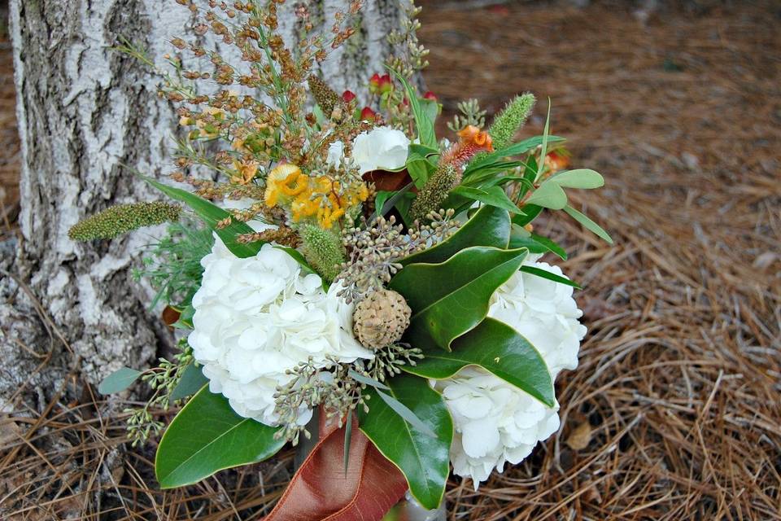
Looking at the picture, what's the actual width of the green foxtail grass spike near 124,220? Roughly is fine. Best guess: 2cm.
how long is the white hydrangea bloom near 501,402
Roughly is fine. Estimated 19cm.
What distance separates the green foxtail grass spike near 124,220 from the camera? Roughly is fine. 82cm, roughly.
